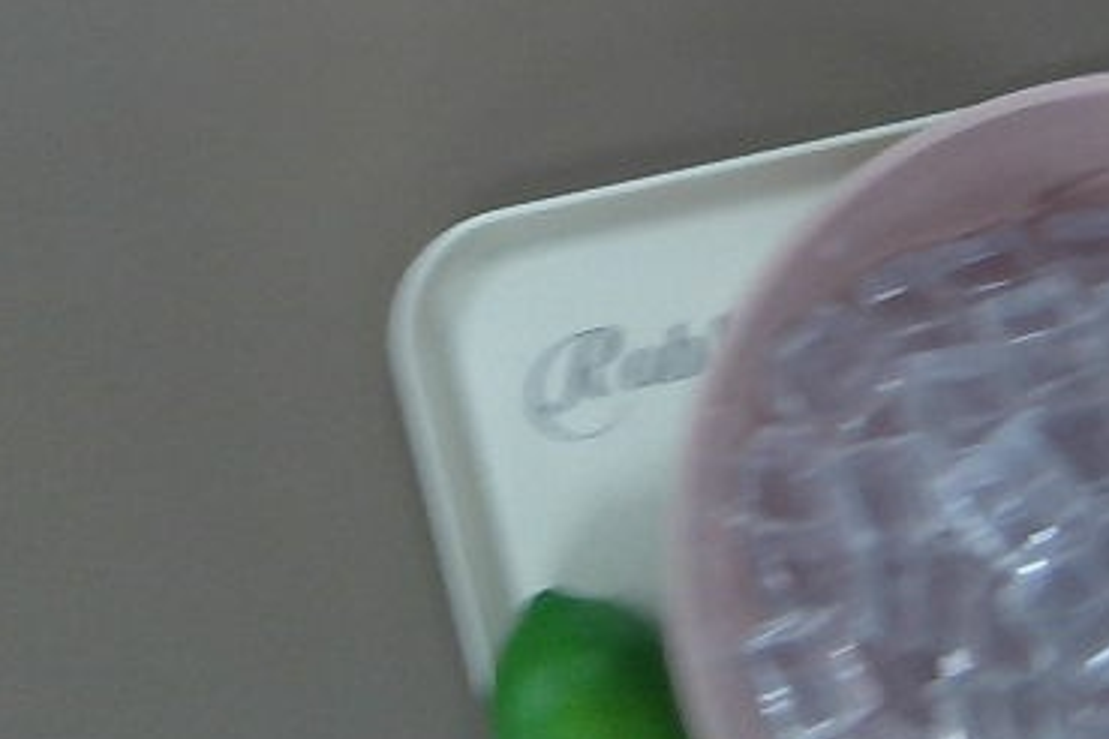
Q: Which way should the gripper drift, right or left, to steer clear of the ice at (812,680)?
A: Left
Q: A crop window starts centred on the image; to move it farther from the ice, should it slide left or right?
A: Left
